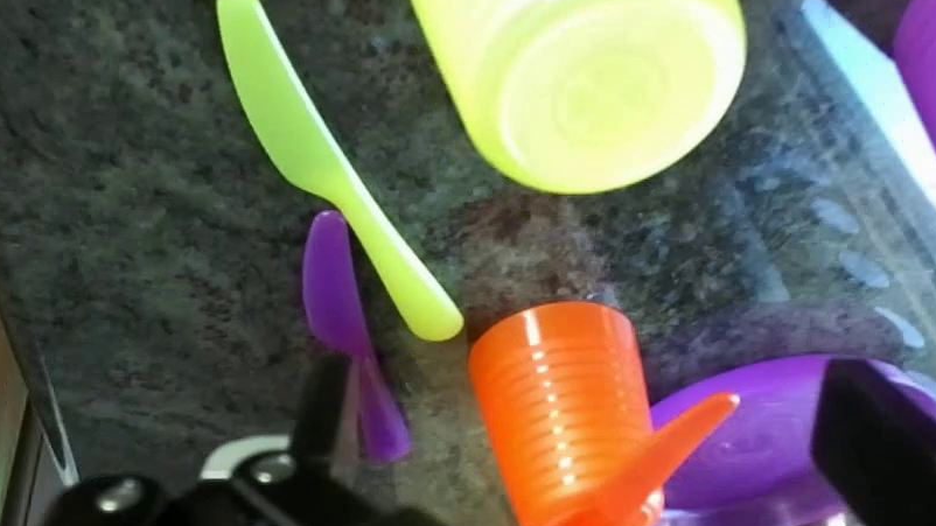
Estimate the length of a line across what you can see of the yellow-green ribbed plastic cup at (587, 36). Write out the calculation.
Actual span ~ 6.5 cm
Edges: (426, 36), (744, 36)
Span in pixels = 744 - 426 = 318 px
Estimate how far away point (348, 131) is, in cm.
27.6
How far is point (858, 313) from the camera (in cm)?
39.2
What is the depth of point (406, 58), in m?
0.257
